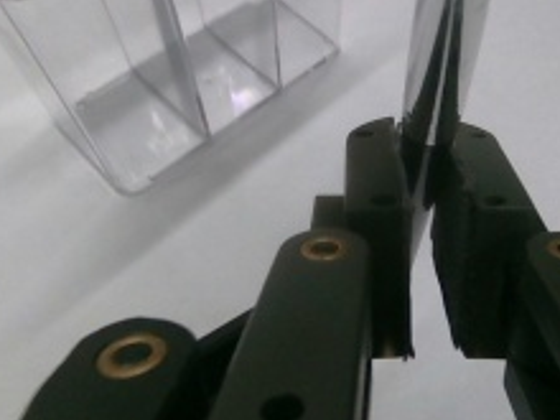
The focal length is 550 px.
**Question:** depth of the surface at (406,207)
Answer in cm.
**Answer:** 8.6 cm

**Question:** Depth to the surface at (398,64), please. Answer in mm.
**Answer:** 275 mm

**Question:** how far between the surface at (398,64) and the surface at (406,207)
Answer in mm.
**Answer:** 206 mm

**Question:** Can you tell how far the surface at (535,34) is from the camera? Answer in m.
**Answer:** 0.280 m

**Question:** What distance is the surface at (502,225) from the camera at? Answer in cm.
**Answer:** 8.3 cm

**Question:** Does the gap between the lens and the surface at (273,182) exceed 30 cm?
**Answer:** No

